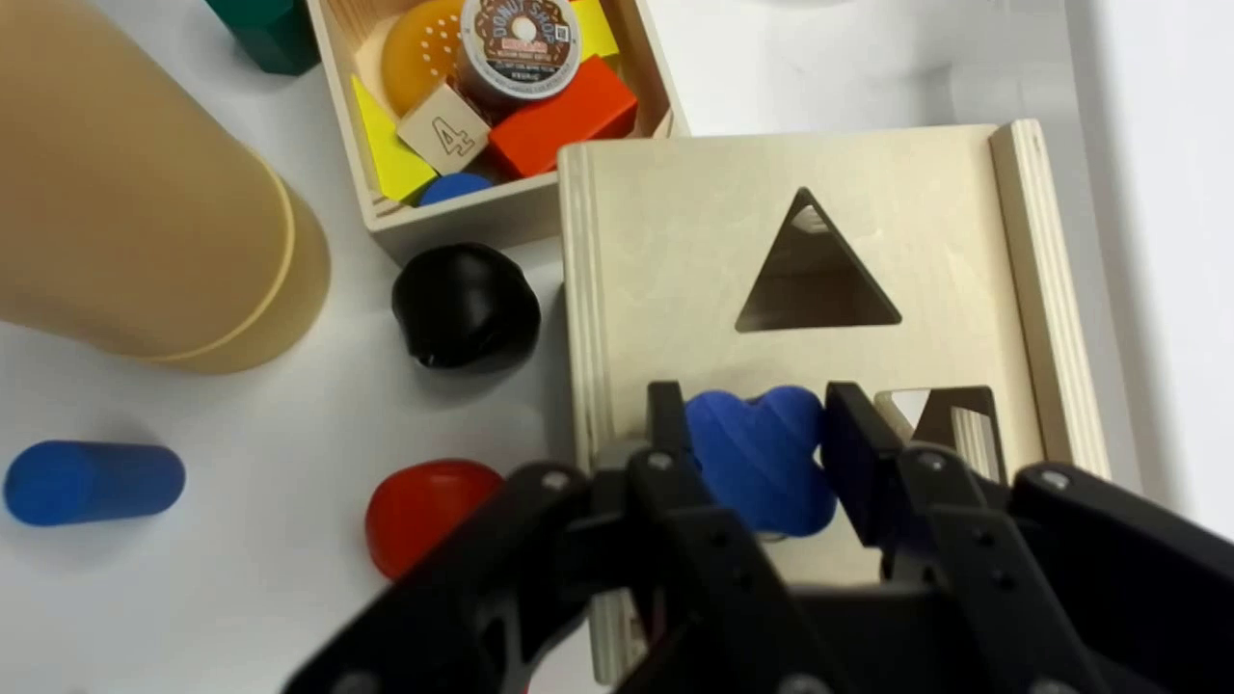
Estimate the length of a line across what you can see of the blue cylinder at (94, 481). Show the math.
True size ~ 2.9 cm
Opposite edges: (94, 441), (94, 522)
Size in pixels = 522 - 441 = 81 px
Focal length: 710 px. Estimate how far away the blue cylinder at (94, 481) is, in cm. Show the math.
Distance from the camera = focal length * true size / size in pixels = 710 * 2.9 / 81 = 25.4 cm
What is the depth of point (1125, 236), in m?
0.231
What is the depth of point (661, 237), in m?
0.194
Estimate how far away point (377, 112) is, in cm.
30.7
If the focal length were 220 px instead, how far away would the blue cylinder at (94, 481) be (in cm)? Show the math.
Distance from the camera = focal length * true size / size in pixels = 220 * 2.9 / 81 = 7.9 cm
